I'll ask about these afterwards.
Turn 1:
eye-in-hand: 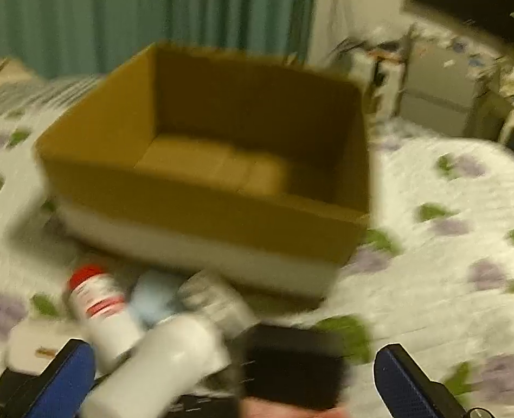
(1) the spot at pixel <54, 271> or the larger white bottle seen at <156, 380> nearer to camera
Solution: Of the larger white bottle seen at <156, 380> and the spot at pixel <54, 271>, the one nearer the lens is the larger white bottle seen at <156, 380>.
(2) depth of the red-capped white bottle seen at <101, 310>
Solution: As far as I can tell, the red-capped white bottle seen at <101, 310> is 19.3 cm from the camera.
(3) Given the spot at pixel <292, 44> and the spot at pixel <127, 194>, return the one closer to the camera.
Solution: Measured from the camera, the closer of the spot at pixel <292, 44> and the spot at pixel <127, 194> is the spot at pixel <127, 194>.
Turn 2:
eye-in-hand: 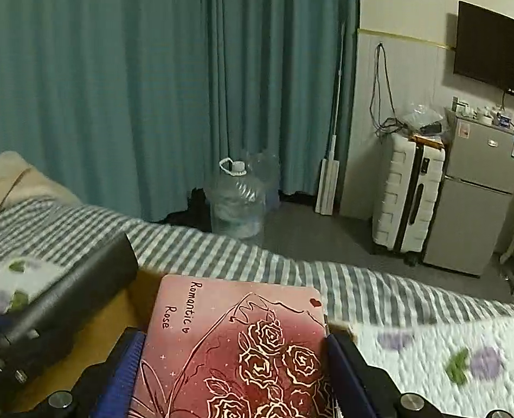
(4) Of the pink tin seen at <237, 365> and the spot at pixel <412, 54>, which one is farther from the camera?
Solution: Ranking the spot at pixel <412, 54> and the pink tin seen at <237, 365> by depth, the farther comes out as the spot at pixel <412, 54>.
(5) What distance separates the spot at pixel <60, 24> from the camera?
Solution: The spot at pixel <60, 24> sits 96.0 cm from the camera.
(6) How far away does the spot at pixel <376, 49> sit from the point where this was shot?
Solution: Seen from the camera, the spot at pixel <376, 49> lies at a depth of 165.0 cm.
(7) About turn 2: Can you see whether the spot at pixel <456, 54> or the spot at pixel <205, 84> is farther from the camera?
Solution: Ranking the spot at pixel <456, 54> and the spot at pixel <205, 84> by depth, the farther comes out as the spot at pixel <205, 84>.
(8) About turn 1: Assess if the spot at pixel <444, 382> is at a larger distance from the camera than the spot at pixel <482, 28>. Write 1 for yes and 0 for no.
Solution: 0
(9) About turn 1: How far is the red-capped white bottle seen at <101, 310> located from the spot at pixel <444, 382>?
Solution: The distance from the red-capped white bottle seen at <101, 310> to the spot at pixel <444, 382> is 22.8 cm.
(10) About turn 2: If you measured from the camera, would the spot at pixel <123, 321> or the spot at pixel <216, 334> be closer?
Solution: Comparing the spot at pixel <123, 321> and the spot at pixel <216, 334>, the smaller distance from the camera belongs to the spot at pixel <216, 334>.
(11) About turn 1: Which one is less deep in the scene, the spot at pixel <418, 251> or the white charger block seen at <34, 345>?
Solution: Between the spot at pixel <418, 251> and the white charger block seen at <34, 345>, the lens is nearest to the white charger block seen at <34, 345>.
